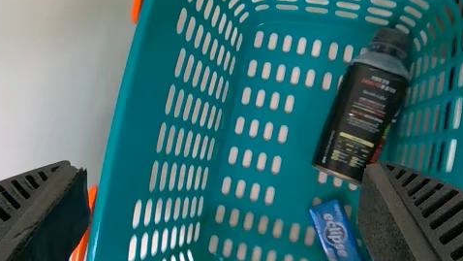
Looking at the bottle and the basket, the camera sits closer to the basket.
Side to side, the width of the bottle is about 62 mm.
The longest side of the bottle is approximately 164 mm.
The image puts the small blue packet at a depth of 413 mm.
